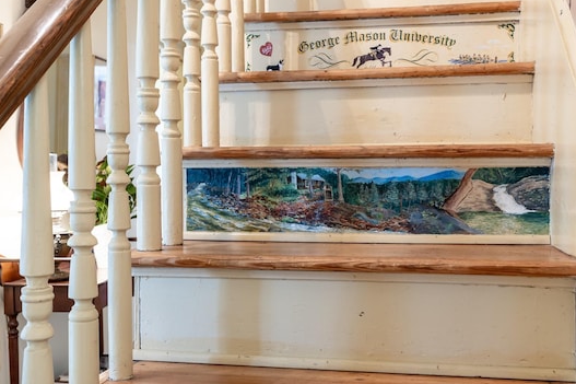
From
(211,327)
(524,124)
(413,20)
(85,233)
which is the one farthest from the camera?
(413,20)

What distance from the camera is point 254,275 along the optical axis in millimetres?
1134

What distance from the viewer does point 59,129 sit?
9.86 feet

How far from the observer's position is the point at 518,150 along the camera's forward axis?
124cm

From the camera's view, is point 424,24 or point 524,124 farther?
point 424,24

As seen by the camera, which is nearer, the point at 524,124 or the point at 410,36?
the point at 524,124

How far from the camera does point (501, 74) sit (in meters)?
1.44

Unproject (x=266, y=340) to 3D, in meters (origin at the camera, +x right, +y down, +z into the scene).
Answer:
(-0.04, 0.28, 1.14)

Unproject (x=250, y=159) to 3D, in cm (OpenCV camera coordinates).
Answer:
(-8, -7, 135)

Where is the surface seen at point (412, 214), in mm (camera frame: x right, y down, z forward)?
(277, 51, 1312)

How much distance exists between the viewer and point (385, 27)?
1.81 meters

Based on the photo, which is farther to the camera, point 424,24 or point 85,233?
point 424,24

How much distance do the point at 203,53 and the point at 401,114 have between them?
0.53 metres

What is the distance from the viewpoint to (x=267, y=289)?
3.72ft

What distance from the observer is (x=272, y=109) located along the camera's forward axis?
1.58 m

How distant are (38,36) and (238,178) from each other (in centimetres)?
63

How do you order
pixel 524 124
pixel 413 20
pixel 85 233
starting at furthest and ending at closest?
pixel 413 20 → pixel 524 124 → pixel 85 233

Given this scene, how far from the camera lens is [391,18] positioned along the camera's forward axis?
1785 mm

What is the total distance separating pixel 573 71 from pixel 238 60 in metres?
0.93

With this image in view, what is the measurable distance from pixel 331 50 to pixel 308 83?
33 centimetres

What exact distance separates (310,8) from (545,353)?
1.44 m

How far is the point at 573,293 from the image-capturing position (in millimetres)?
1037

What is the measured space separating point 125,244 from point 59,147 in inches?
85.2
